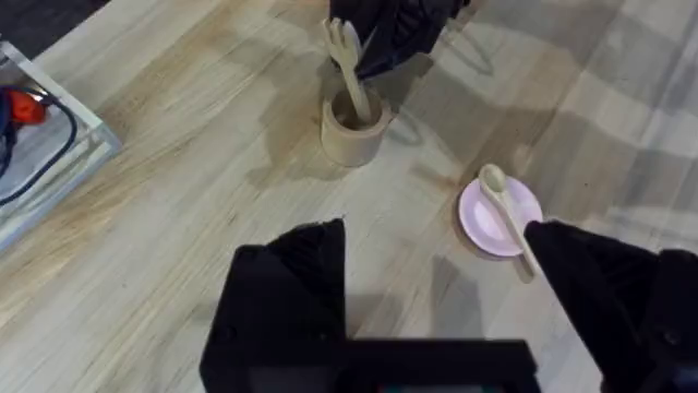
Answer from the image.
the fork @ x=348, y=67 ↔ the spoon @ x=504, y=213 distance (centimeters): 20
the spot at pixel x=299, y=297 distance from lens (centimeters): 15
camera-to-pink plate @ x=479, y=223 distance (centimeters): 37
closer to camera (the spoon @ x=504, y=213 vs the fork @ x=348, y=67): fork
the spot at pixel x=70, y=51/the spot at pixel x=226, y=361 farther from lens: spot at pixel x=70, y=51
Euclidean the spot at pixel x=505, y=28–the pink plate @ x=479, y=223 (centimeters): 24
the spot at pixel x=113, y=83 distance from lens (centimeters): 39
more distant: the spot at pixel x=413, y=229 or the spot at pixel x=505, y=28: spot at pixel x=505, y=28
